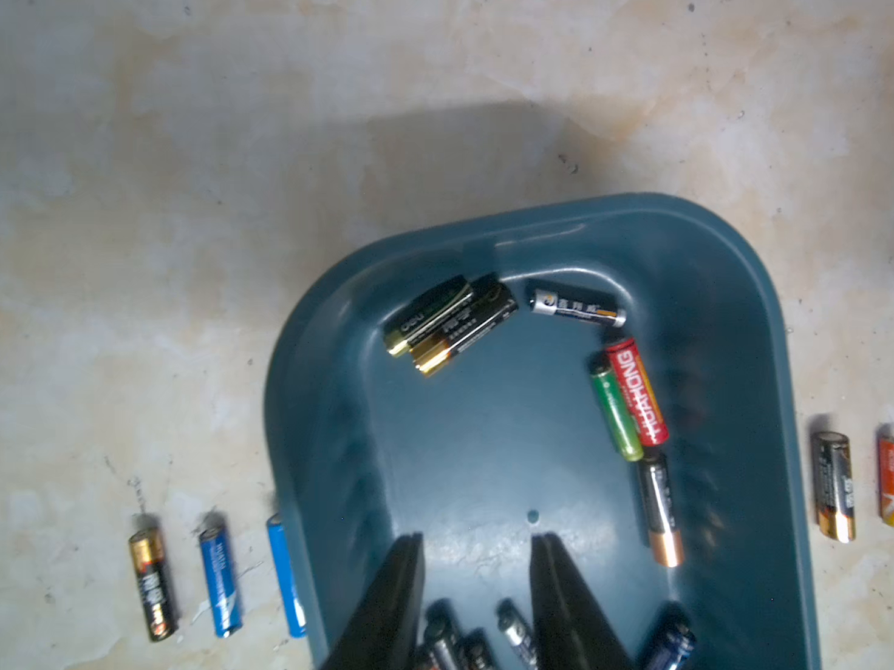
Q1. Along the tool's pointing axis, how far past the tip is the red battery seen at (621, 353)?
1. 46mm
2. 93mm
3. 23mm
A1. 2

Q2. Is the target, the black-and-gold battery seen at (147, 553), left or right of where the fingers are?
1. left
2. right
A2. 1

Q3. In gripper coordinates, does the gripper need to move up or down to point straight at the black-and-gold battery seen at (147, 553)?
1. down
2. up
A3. 1

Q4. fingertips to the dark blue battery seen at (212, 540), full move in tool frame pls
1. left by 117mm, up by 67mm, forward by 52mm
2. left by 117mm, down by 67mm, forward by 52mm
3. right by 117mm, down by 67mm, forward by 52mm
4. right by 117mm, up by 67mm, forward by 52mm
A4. 2

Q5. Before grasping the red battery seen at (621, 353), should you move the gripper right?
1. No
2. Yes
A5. 2

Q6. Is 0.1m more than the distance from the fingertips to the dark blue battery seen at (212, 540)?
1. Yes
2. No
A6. 2

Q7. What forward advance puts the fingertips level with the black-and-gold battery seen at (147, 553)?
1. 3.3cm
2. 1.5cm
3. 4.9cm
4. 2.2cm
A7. 3

